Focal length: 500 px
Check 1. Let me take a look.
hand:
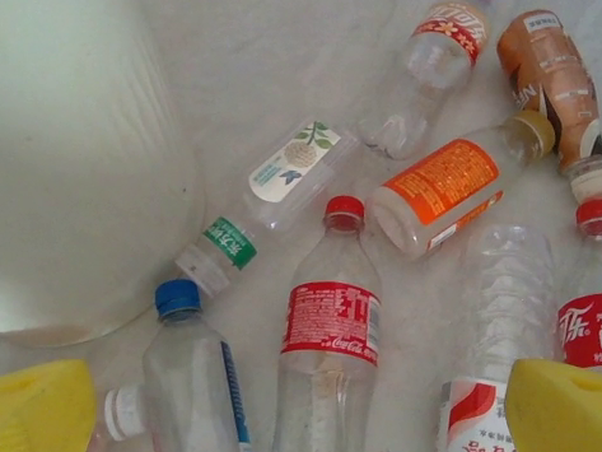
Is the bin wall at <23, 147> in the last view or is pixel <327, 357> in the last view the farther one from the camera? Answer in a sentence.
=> My answer is pixel <327, 357> in the last view.
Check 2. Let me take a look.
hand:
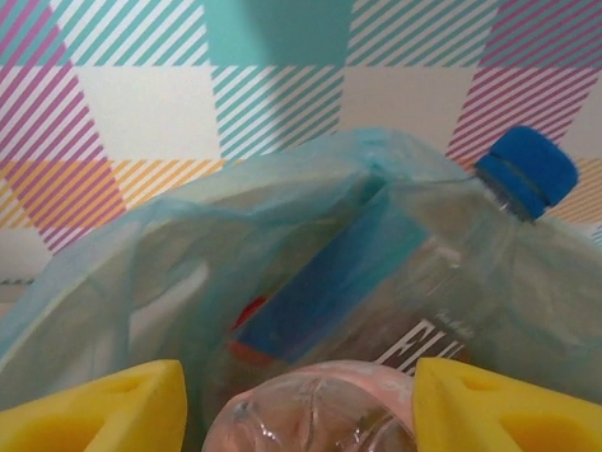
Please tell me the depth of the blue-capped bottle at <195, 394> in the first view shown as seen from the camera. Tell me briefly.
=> Roughly 0.312 metres from the viewpoint.
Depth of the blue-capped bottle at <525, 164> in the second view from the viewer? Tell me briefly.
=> Looks like 0.170 metres.
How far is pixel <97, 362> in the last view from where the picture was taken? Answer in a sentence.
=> That's 0.184 metres.
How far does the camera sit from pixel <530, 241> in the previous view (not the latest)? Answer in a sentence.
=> That's 0.365 metres.
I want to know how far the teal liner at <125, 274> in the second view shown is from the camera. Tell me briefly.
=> Close to 0.183 metres.
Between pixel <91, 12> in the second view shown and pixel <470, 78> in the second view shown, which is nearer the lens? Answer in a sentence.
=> The nearer one is pixel <91, 12> in the second view shown.
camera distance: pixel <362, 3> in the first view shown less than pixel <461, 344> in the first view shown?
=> No
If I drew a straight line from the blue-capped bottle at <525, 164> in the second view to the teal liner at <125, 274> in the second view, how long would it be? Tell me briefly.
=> Somewhere around 0.146 metres.
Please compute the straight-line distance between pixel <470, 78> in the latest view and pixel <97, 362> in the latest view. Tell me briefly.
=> About 0.282 metres.
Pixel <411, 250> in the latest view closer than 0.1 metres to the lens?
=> No
